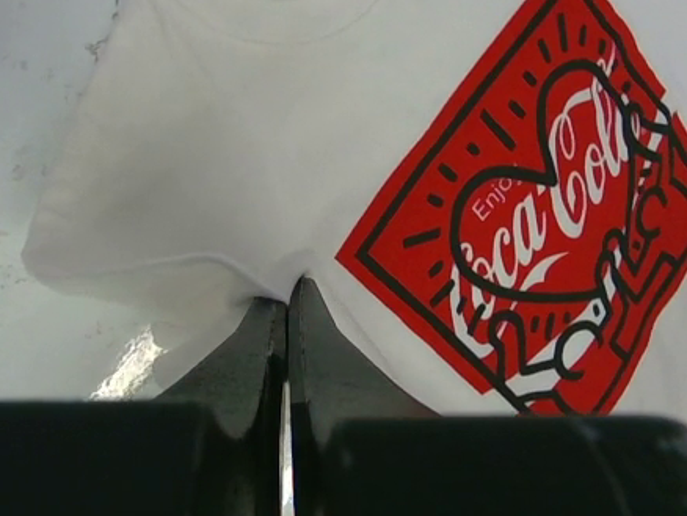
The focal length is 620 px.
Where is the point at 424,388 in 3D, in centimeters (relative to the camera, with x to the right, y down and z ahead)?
(4.9, 7.9, 38.8)

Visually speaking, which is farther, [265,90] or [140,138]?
[265,90]

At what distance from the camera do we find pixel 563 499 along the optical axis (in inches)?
1.28

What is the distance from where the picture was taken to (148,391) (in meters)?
0.303

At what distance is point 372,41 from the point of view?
1.089ft

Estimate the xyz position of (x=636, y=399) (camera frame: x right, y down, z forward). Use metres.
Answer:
(0.221, 0.106, 0.491)

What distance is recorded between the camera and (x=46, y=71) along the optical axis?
25.6 cm

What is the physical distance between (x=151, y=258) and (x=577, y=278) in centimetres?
29.2

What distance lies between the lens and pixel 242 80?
0.983 feet

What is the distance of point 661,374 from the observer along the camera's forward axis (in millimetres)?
501

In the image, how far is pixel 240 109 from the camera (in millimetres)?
302

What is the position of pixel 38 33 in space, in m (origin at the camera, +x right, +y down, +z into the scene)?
(-0.133, -0.098, 0.252)

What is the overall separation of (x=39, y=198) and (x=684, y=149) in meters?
0.447

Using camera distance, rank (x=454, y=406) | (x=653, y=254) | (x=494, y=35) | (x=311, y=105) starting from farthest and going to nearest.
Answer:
1. (x=653, y=254)
2. (x=454, y=406)
3. (x=494, y=35)
4. (x=311, y=105)

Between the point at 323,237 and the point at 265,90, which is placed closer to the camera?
the point at 265,90

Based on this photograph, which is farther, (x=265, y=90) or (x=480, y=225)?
(x=480, y=225)

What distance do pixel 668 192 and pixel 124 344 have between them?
402 millimetres

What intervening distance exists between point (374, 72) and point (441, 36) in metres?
0.051

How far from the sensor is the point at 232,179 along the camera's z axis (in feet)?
1.007

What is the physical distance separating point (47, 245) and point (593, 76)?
354mm

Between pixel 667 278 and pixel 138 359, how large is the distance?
1.298 ft

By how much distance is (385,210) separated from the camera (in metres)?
0.353

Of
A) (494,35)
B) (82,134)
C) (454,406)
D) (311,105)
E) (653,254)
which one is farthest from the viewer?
(653,254)
